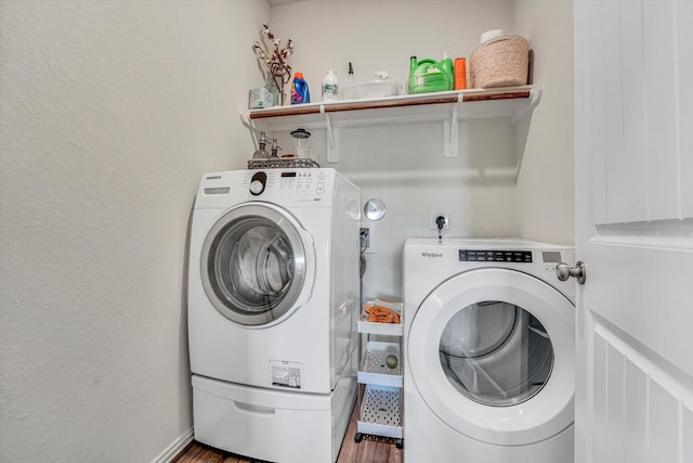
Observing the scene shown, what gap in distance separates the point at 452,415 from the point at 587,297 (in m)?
0.65

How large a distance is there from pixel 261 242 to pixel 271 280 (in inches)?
6.7

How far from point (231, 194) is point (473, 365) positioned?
123cm

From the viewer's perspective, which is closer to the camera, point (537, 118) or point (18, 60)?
point (18, 60)

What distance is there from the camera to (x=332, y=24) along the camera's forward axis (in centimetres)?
187

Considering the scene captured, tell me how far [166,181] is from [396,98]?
3.80ft

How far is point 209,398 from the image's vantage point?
1143 millimetres

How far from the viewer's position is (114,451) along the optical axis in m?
0.89

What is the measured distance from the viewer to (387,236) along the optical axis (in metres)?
1.80

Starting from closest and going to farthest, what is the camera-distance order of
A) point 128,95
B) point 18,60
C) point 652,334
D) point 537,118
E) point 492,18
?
point 652,334 < point 18,60 < point 128,95 < point 537,118 < point 492,18

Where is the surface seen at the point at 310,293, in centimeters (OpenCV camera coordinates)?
(-13, 23, 102)

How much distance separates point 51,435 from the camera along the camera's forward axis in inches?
29.3

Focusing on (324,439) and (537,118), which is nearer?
(324,439)

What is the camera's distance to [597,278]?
1.92 ft

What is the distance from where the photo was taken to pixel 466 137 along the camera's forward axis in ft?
5.64

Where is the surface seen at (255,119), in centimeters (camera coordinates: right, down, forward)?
(-57, -70, 172)

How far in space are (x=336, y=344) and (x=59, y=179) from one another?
1.03 metres

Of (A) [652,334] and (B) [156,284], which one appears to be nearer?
(A) [652,334]

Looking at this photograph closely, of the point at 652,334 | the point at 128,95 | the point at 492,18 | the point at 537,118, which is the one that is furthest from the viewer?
the point at 492,18

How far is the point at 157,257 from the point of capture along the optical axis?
106 centimetres

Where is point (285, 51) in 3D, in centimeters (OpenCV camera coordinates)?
(-39, -116, 177)

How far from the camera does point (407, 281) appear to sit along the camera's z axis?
1.08 metres

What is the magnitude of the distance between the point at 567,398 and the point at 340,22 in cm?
233
